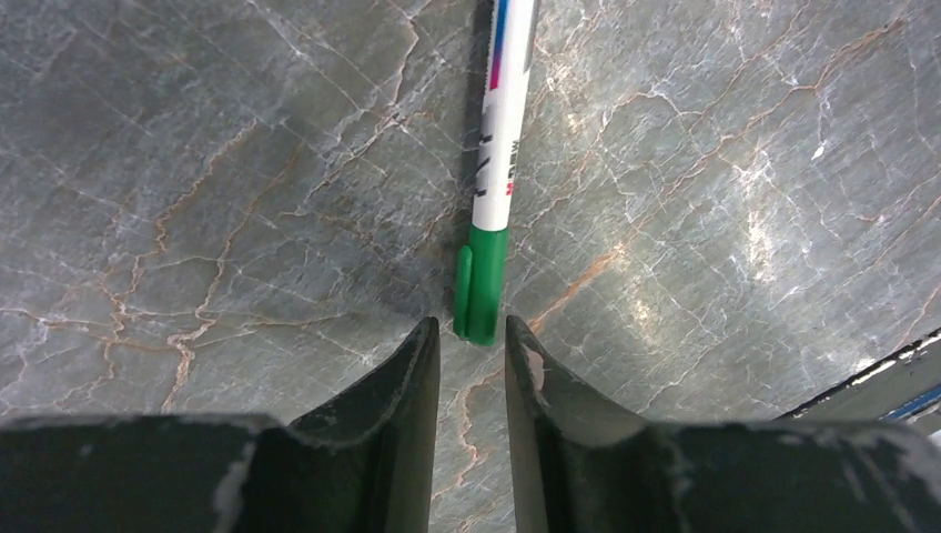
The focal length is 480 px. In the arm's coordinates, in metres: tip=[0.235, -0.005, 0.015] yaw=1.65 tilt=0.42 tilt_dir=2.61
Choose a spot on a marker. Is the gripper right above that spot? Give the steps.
Marker: at (482, 258)
Spot straight below the gripper: (471, 327)
Gap right in the image ≈ 0.003 m
Gap up in the image ≈ 0.025 m
Image right, in the arm's axes = (cos(yaw), sin(yaw)) = (cos(1.65), sin(1.65)) = (-0.079, 0.997)
Image up, in the arm's axes = (-sin(yaw), cos(yaw)) = (-0.997, -0.079)
Move = gap right × image right + gap up × image up = 0.003 × (-0.079, 0.997) + 0.025 × (-0.997, -0.079) = (-0.025, 0.001) m
Target = tip + move = (0.235, -0.005) + (-0.025, 0.001) = (0.210, -0.004) m
Distance to move = √((-0.025)² + 0.001²) = 0.025 m
Lined up (within 0.02 m)? 0.025 ≥ 0.02, so no
